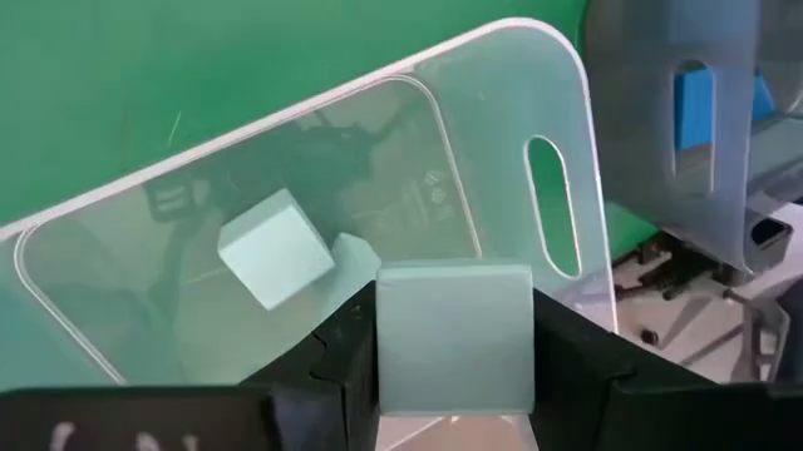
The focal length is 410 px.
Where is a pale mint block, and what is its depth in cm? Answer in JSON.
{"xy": [456, 350], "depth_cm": 7.7}
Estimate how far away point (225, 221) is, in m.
0.167
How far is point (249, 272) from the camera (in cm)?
14.2
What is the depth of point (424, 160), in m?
0.188
